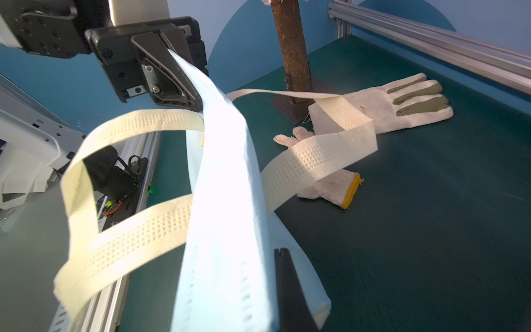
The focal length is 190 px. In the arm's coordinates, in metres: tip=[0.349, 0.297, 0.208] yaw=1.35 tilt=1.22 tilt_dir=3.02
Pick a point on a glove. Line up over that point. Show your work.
Glove: at (336, 187)
Spot straight below the gripper: (307, 310)
Gap right in the image: about 0.072 m
Gap up in the image: about 0.151 m
Image right, in the arm's axes = (cos(yaw), sin(yaw)) = (cos(1.35), sin(1.35)) = (0.219, 0.976)
Image up, in the arm's axes = (-sin(yaw), cos(yaw)) = (-0.976, 0.219)
Move = gap right * image right + gap up * image up = 0.072 * (0.219, 0.976) + 0.151 * (-0.976, 0.219) = (-0.132, 0.103) m
Goal = tip + move = (0.349, 0.297) + (-0.132, 0.103) = (0.217, 0.400) m
Length of the move = sqrt((-0.132)^2 + 0.103^2) = 0.167 m
Lined up to begin with (within 0.02 m)? 0.167 >= 0.02, so no
